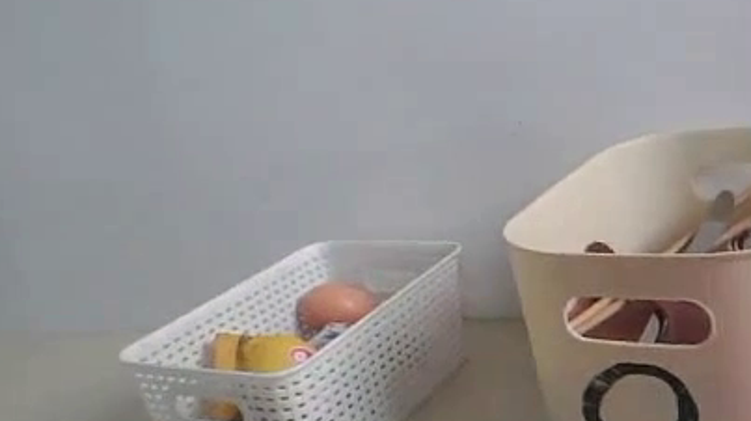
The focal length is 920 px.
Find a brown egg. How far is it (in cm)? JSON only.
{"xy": [334, 300], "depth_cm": 72.1}
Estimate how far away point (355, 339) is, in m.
0.570
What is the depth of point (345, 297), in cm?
72.5
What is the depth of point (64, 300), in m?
0.918
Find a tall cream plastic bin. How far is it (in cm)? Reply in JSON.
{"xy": [727, 412], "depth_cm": 46.2}
